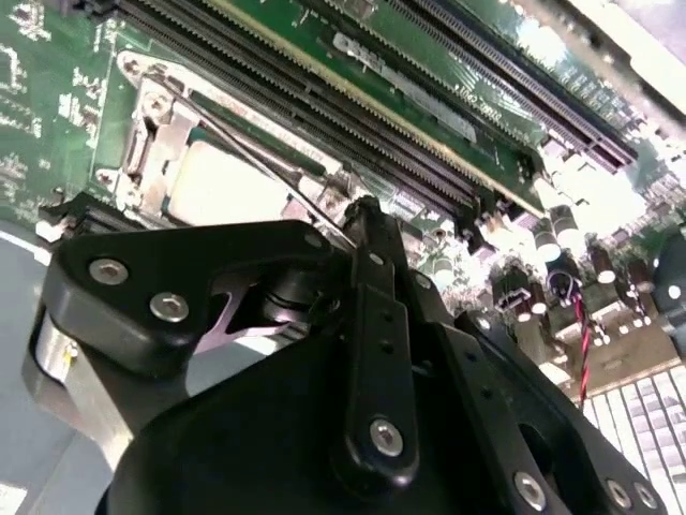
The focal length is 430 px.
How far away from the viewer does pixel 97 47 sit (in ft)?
0.458

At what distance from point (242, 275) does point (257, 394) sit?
0.033 metres

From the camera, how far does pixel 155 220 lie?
0.185 m

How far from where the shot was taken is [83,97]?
0.505 ft

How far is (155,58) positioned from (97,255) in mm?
91

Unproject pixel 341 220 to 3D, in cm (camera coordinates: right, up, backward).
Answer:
(0.0, 1.3, -17.0)

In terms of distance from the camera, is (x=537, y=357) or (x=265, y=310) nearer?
(x=265, y=310)

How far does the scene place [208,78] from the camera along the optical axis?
0.461 feet

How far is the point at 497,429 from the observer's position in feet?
0.246

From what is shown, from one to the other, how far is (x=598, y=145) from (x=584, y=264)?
0.203 ft

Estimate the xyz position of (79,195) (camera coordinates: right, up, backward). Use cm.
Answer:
(-11.6, 2.6, -18.6)

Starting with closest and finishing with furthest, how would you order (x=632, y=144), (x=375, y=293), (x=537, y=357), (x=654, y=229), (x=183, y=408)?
(x=183, y=408) → (x=375, y=293) → (x=632, y=144) → (x=654, y=229) → (x=537, y=357)

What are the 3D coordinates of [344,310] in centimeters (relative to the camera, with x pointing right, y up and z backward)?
(0.1, -1.3, -9.9)

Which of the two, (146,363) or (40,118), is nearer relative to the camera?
(146,363)

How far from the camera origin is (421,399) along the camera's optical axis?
0.282 ft

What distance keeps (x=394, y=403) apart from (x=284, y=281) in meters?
0.049

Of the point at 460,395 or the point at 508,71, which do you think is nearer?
the point at 460,395

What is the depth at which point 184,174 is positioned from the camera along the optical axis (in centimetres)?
16.2

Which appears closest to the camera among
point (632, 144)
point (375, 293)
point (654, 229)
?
point (375, 293)

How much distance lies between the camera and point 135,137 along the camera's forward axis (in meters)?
0.155

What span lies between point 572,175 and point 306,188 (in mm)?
95

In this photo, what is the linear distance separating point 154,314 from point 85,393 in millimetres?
20

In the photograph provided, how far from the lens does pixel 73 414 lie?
83 millimetres
